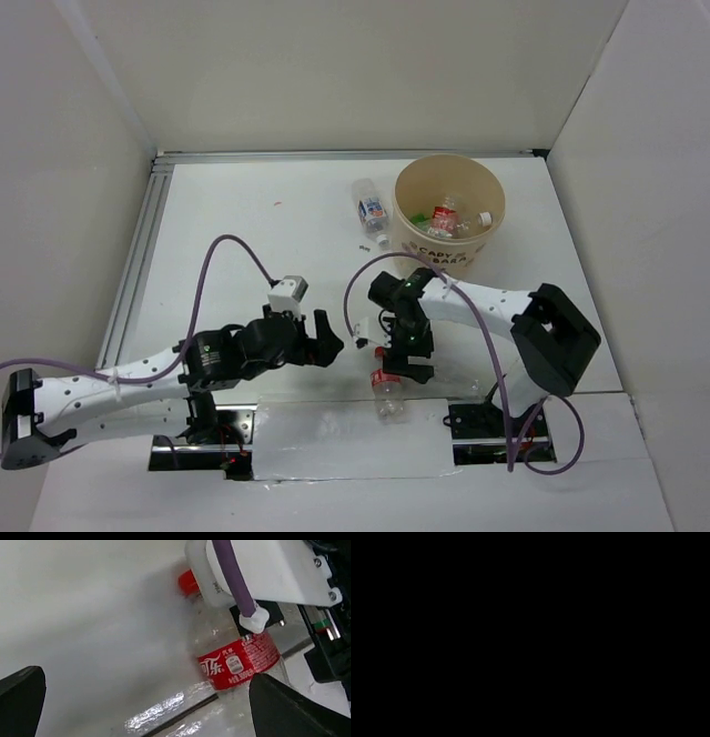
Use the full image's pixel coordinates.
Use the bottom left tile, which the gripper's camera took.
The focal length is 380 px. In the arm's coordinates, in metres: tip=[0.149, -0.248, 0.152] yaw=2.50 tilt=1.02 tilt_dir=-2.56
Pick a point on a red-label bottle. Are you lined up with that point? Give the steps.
Red-label bottle: pixel (238, 663)
Where the gripper would land if lowered straight down: (59, 667)
Error right in the image: about 0.120 m
Error up in the image: about 0.003 m
Image right, in the arm's axes = (cos(yaw), sin(yaw)) = (cos(2.50), sin(2.50)) = (-0.801, 0.598)
Image up, in the arm's axes = (-sin(yaw), cos(yaw)) = (-0.598, -0.801)
Move = error right * image right + error up * image up = 0.120 * (-0.801, 0.598) + 0.003 * (-0.598, -0.801) = (-0.098, 0.069) m
Goal = tip + move = (0.149, -0.248) + (-0.098, 0.069) = (0.051, -0.179) m
Distance to move = sqrt((-0.098)^2 + 0.069^2) = 0.120 m
Lined up (within 0.02 m)? 0.120 >= 0.02, so no
